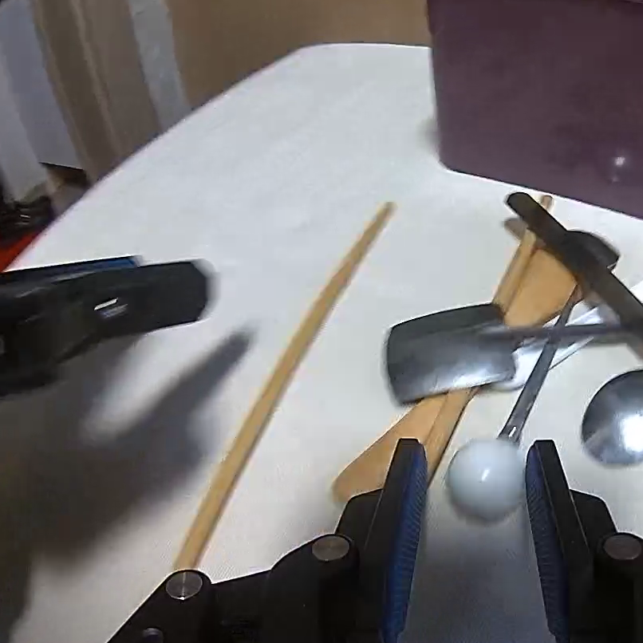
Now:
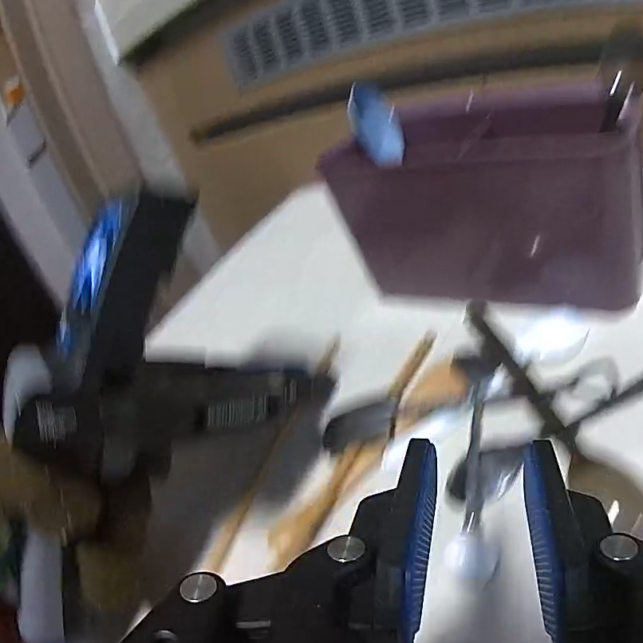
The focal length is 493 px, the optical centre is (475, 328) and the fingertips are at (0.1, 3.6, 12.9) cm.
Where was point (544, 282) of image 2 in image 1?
out of view
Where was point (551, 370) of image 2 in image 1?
out of view
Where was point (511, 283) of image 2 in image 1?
[623, 190]
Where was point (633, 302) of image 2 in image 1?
out of view
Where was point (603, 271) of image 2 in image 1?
out of view
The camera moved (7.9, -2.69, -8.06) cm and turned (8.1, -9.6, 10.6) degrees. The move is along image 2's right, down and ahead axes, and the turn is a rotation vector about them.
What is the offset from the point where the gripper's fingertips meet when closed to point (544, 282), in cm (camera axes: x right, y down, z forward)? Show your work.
Same point in image 1: out of view, so can't triangulate
Depth by eye ≈ 27.0 cm
Right of the camera = (x − centre x) × depth / focal length = (544 − 475) × 27.0 / 493 = 3.8 cm
Down from the camera = (y − centre y) × depth / focal length = (282 − 328) × 27.0 / 493 = -2.5 cm
Offset = (right, down, depth) − fingertips = (3.8, -2.5, 27.0) − (0.1, 3.6, 12.9) = (3.7, -6.1, 14.1) cm
If I closed now, would that point be between the fingertips? no
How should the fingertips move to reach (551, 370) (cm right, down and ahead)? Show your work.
Same point in image 1: out of view, so can't triangulate
Depth by eye ≈ 25.5 cm
Right of the camera = (x − centre x) × depth / focal length = (551 − 475) × 25.5 / 493 = 3.9 cm
Down from the camera = (y − centre y) × depth / focal length = (370 − 328) × 25.5 / 493 = 2.2 cm
Offset = (right, down, depth) − fingertips = (3.9, 2.2, 25.5) − (0.1, 3.6, 12.9) = (3.8, -1.4, 12.6) cm
If I closed now, would that point be between the fingertips? no
